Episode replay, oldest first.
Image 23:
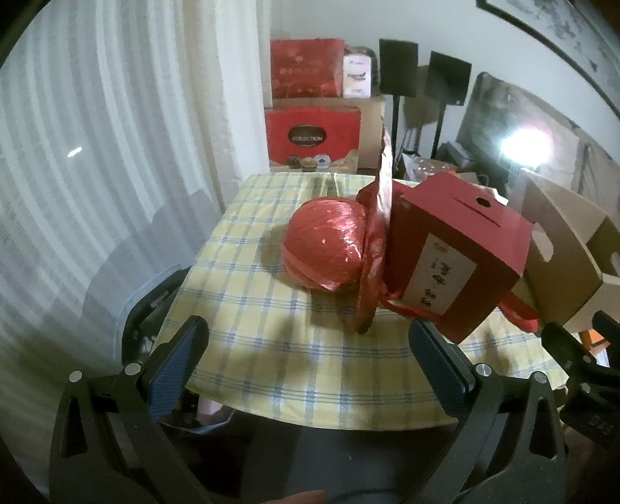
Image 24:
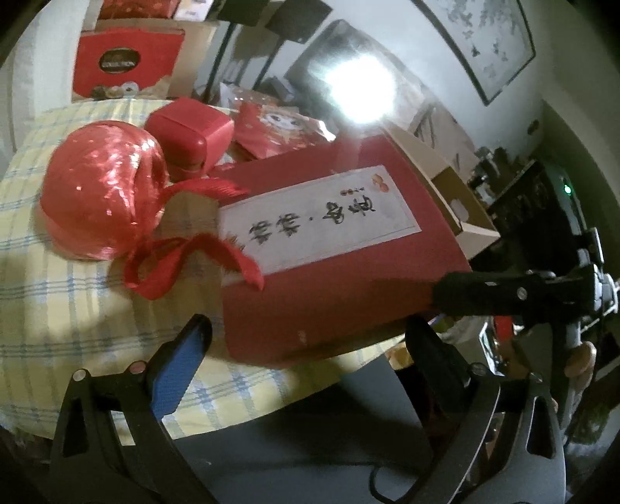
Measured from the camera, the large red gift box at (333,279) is eleven centimetres away.
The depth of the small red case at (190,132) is seventeen centimetres.
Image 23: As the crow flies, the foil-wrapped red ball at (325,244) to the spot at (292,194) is twenty-two centimetres.
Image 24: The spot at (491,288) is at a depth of eight centimetres.
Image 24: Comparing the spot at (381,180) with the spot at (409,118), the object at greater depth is the spot at (409,118).
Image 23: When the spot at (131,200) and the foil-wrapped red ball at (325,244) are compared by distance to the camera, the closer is the foil-wrapped red ball at (325,244).
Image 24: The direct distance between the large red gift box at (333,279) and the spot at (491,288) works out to seven centimetres.
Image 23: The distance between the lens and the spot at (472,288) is sixteen centimetres.
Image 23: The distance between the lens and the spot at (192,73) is thirty centimetres.
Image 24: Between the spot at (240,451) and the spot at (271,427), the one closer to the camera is the spot at (240,451).
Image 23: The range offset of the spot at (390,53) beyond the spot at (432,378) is fifty centimetres.
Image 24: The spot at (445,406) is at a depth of seven centimetres.
